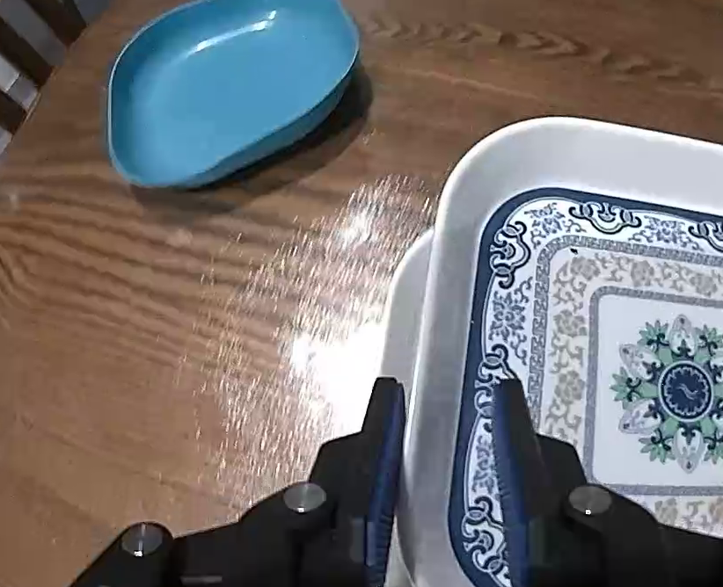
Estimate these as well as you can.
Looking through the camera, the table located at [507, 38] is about 262 mm away.
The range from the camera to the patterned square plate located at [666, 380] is 125 mm.
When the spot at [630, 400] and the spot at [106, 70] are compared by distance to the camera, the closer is the spot at [630, 400].
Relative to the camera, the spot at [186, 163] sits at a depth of 247 mm.
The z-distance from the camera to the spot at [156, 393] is 206 mm.
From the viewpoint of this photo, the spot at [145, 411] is 204 mm away.
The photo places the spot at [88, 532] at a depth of 186 mm.
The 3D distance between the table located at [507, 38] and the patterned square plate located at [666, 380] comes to 214 mm.
